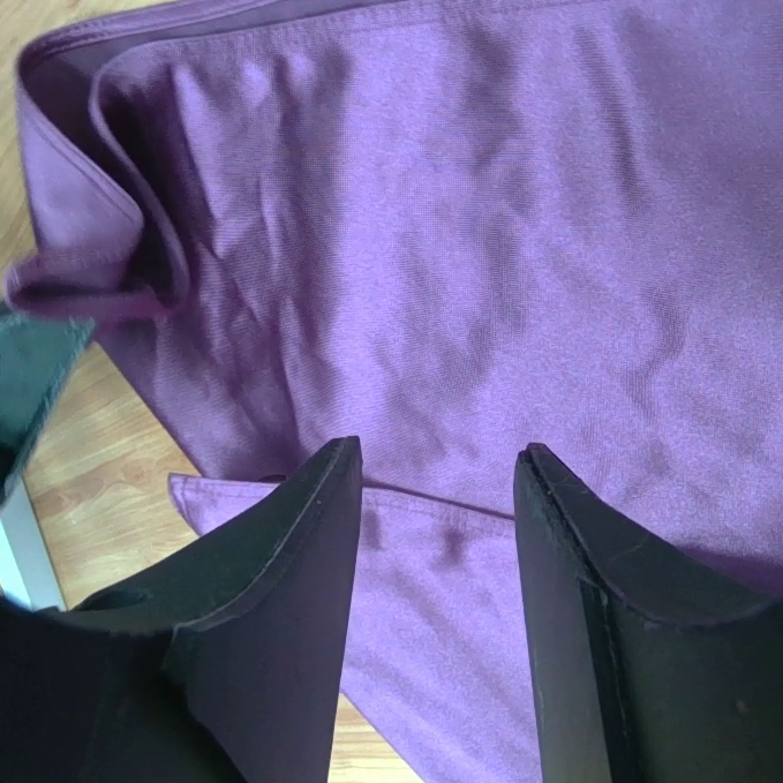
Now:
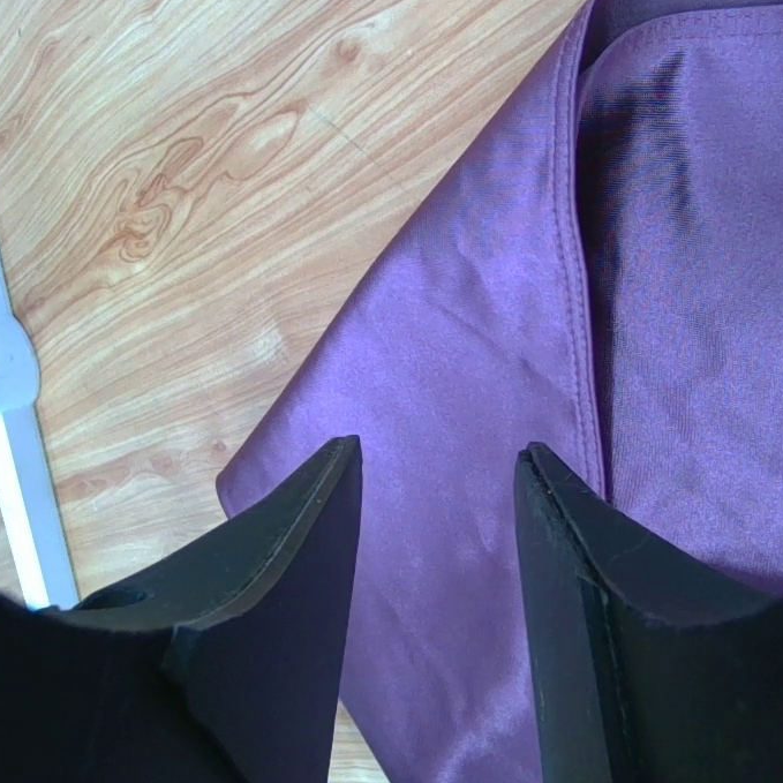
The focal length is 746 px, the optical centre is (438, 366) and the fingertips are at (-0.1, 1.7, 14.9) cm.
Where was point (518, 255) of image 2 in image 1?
[461, 242]
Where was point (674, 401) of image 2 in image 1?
[636, 385]
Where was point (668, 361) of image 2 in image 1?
[627, 343]
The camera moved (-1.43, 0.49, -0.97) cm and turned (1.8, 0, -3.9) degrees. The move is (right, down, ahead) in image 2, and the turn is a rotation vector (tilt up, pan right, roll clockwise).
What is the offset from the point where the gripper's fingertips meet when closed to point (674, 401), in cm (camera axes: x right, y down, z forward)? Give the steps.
In image 1: (636, 385)
Lens distortion: small
With the camera's turn undone = (636, 385) rotated by (-1.8, 0, 3.9) degrees = (634, 422)
Shift in x = 634 − 674 = -40 px
Pixels from centre = 634 − 438 = 196 px
Depth = (focal length × move right − pixels from centre × move ahead) ÷ shift = (746 × (-1.43) − 196 × (-0.97)) ÷ (-40) = (-1066.78 − (-190.12)) ÷ (-40) = -876.66 ÷ (-40) = 21.9 cm
Right of the camera = (x − centre x) × depth ÷ focal length = (674 − 438) × 21.9 ÷ 746 = 6.9 cm
Down from the camera = (y − centre y) × depth ÷ focal length = (401 − 366) × 21.9 ÷ 746 = 1.0 cm
Offset = (right, down, depth) − fingertips = (6.9, 1.0, 21.9) − (-0.1, 1.7, 14.9) = (7.0, -0.7, 7.0) cm
Would closing now pinch that exact spot? no
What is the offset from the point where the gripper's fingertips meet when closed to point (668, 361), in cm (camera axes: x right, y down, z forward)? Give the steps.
In image 1: (627, 343)
Lens distortion: small
With the camera's turn undone = (627, 343) rotated by (-1.8, 0, 3.9) degrees = (627, 379)
Shift in x = 627 − 668 = -41 px
Pixels from centre = 627 − 438 = 189 px
Depth = (focal length × move right − pixels from centre × move ahead) ÷ shift = (746 × (-1.43) − 189 × (-0.97)) ÷ (-41) = (-1066.78 − (-183.33)) ÷ (-41) = -883.45 ÷ (-41) = 21.5 cm
Right of the camera = (x − centre x) × depth ÷ focal length = (668 − 438) × 21.5 ÷ 746 = 6.6 cm
Down from the camera = (y − centre y) × depth ÷ focal length = (361 − 366) × 21.5 ÷ 746 = -0.1 cm
Offset = (right, down, depth) − fingertips = (6.6, -0.1, 21.5) − (-0.1, 1.7, 14.9) = (6.7, -1.8, 6.6) cm
Would closing now pinch that exact spot? no
